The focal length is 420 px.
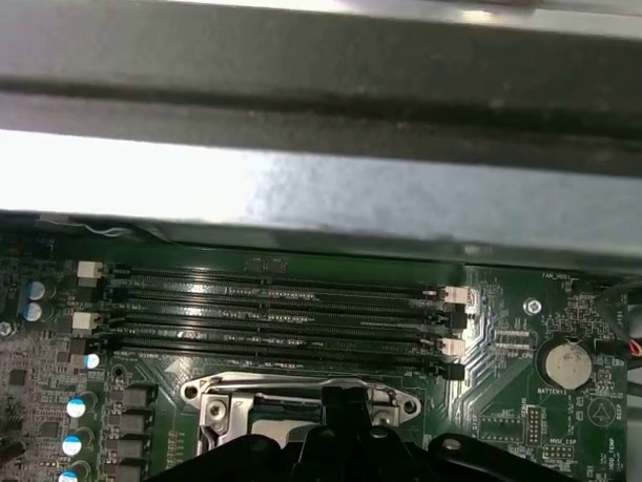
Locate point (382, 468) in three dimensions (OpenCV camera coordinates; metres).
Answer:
(0.014, 0.051, 0.093)

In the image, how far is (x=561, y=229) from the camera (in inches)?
1.40

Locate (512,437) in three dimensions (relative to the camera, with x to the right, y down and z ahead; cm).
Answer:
(8.3, 8.5, 17.9)

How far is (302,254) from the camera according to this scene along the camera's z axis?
7.18 inches

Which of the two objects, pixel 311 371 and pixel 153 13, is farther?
pixel 311 371

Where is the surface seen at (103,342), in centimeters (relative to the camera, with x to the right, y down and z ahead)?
(-8.8, 4.1, 16.7)

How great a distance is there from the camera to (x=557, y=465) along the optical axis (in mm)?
178

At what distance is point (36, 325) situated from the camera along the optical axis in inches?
6.98

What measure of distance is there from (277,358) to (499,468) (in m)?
0.101

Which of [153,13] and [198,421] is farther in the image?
[198,421]

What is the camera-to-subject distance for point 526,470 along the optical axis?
0.311 ft

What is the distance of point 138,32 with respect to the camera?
34 mm

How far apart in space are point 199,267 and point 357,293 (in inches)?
2.75

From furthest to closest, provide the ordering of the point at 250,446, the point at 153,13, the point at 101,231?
the point at 101,231 > the point at 250,446 > the point at 153,13

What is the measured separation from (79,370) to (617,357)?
23.5cm

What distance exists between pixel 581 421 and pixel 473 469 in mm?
114

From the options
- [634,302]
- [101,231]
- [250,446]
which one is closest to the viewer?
[250,446]

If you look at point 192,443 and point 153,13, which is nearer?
point 153,13

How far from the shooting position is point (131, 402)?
169 millimetres

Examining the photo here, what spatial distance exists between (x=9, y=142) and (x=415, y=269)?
0.537 feet

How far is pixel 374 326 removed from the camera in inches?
7.07

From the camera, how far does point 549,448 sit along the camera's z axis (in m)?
0.179

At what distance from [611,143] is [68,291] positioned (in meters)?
0.199
